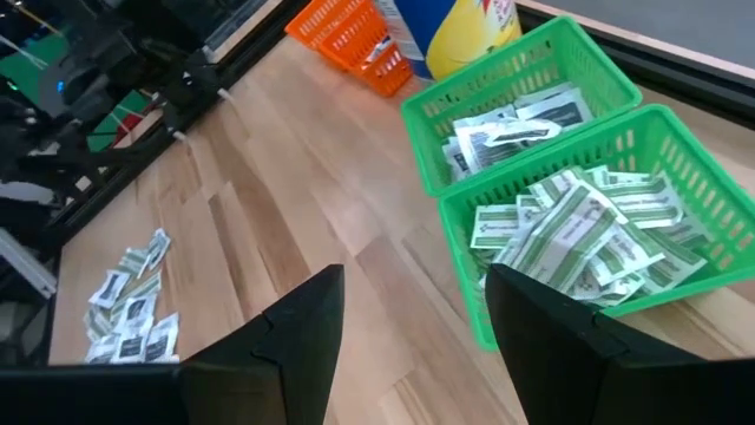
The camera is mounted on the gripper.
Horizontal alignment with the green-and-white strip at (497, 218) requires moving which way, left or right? right
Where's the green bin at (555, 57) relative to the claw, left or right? right
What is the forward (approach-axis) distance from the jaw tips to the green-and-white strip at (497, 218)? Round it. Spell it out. fifteen centimetres
